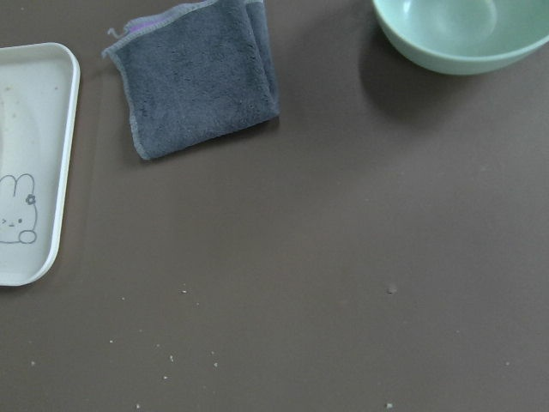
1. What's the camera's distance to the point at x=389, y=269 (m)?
approx. 0.283 metres
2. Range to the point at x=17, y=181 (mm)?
approx. 362 millimetres
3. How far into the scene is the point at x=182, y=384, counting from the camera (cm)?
approx. 30.0 centimetres
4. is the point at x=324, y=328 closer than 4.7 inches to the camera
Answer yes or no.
no
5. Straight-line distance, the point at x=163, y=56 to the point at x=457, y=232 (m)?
approx. 0.276 metres
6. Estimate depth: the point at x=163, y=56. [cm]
approx. 34.2 centimetres
